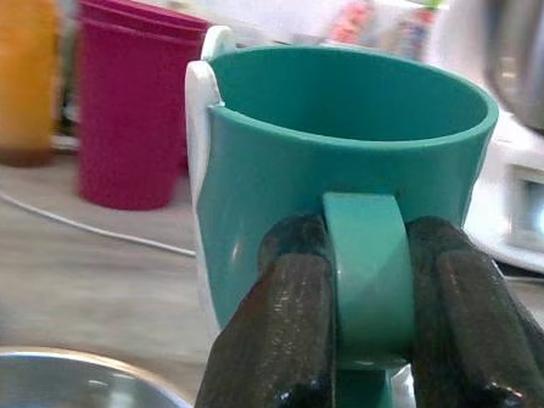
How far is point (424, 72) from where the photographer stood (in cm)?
15.4

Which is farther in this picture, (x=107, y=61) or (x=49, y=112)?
(x=49, y=112)

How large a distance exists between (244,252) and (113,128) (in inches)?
11.76

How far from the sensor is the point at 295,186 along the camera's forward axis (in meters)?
0.102

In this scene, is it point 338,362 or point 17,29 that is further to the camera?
point 17,29

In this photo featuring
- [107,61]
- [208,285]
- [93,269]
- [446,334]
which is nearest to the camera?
[446,334]

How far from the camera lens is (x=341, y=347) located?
7.7cm

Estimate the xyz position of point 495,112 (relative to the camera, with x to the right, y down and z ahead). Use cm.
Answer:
(5.3, -2.2, 11.4)

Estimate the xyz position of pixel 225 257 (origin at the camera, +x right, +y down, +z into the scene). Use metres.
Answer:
(-0.012, 0.014, 0.130)

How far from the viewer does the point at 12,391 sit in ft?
0.590

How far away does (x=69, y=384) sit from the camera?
18.3 centimetres

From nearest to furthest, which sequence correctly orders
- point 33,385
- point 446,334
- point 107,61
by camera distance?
point 446,334
point 33,385
point 107,61

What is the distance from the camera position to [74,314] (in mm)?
265

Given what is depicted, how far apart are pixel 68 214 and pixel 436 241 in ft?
1.143

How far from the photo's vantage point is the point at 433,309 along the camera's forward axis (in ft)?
0.224

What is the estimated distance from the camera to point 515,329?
0.201ft

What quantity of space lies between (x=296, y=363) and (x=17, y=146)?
0.452 m

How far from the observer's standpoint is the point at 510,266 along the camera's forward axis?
43.5 centimetres

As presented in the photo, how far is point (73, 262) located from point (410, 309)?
28.2 centimetres

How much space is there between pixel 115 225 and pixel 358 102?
0.841 feet

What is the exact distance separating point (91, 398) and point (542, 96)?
0.471m

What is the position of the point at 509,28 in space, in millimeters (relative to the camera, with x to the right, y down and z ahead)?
(248, -183, 497)

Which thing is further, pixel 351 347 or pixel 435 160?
pixel 435 160
